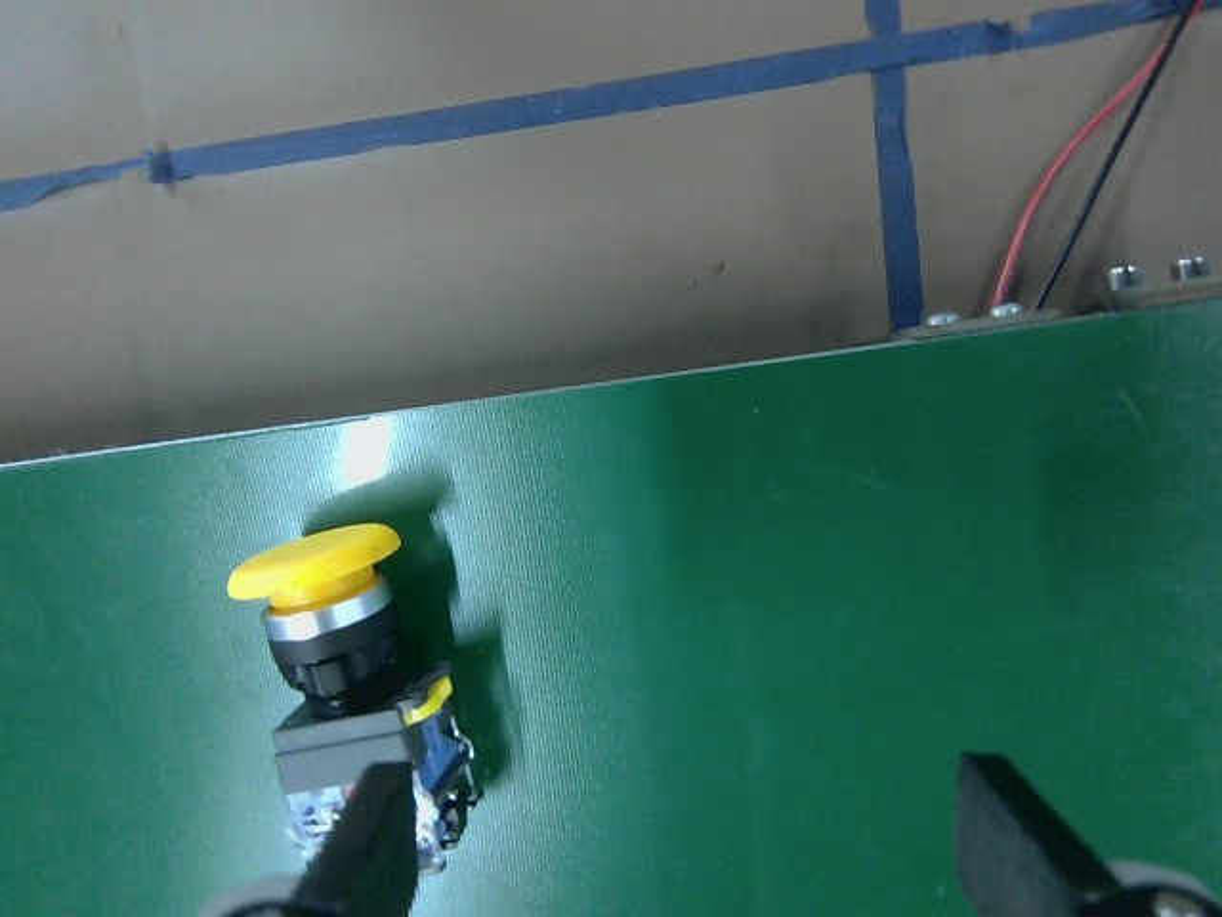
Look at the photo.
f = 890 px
the yellow-capped button maximum length: 0.039 m
